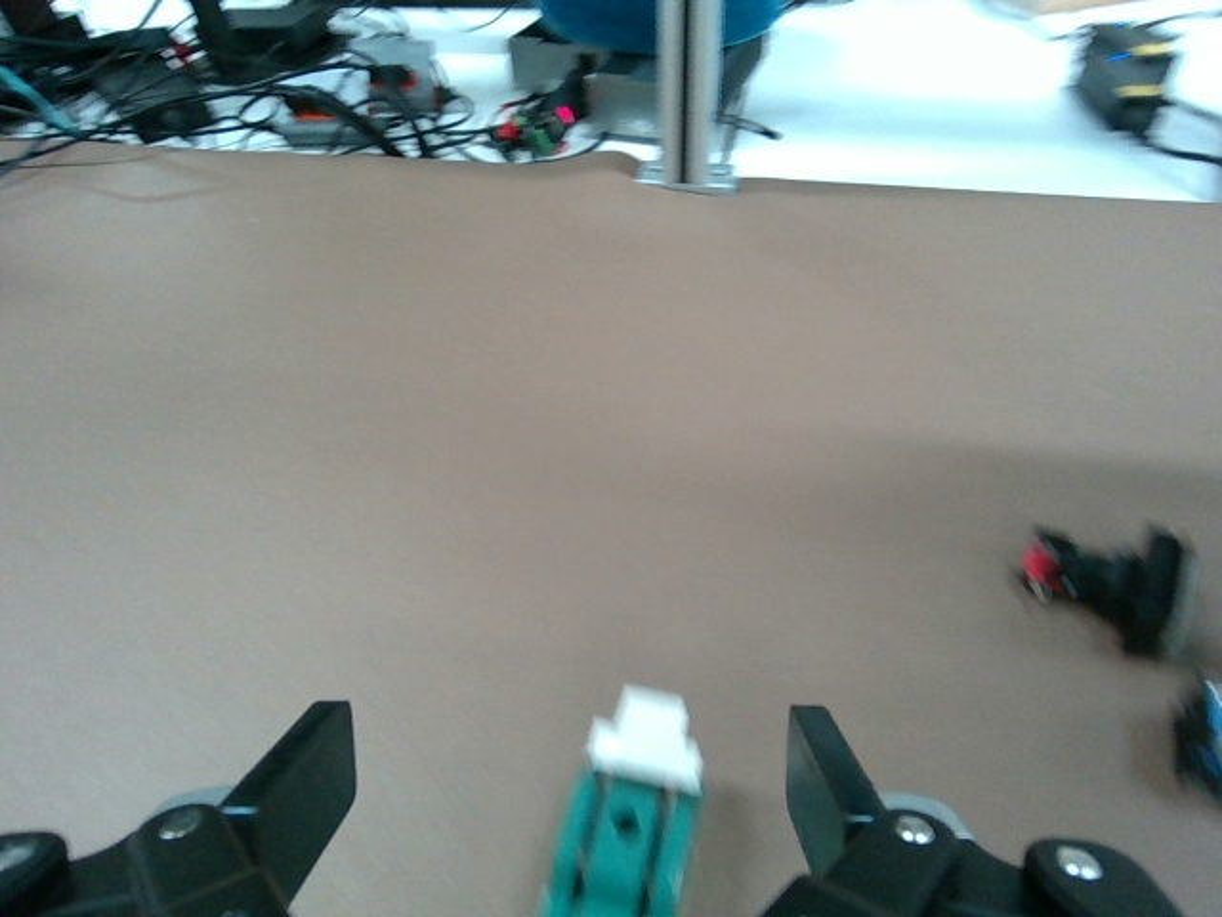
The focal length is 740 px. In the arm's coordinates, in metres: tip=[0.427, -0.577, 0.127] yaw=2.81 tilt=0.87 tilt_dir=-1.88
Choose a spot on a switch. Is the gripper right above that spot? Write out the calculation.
Switch: pixel (625, 828)
Spot straight below the gripper: (595, 871)
Error right in the image ~ 0.010 m
Error up in the image ~ 0.014 m
Image right, in the arm's axes = (cos(yaw), sin(yaw)) = (cos(2.81), sin(2.81)) = (-0.946, 0.326)
Image up, in the arm's axes = (-sin(yaw), cos(yaw)) = (-0.326, -0.946)
Move = error right * image right + error up * image up = 0.010 * (-0.946, 0.326) + 0.014 * (-0.326, -0.946) = (-0.014, -0.010) m
Target = tip + move = (0.427, -0.577) + (-0.014, -0.010) = (0.413, -0.587) m
Distance to move = sqrt((-0.014)**2 + (-0.010)**2) = 0.017 m
Lined up (within 0.02 m)? 0.017 < 0.02, so yes
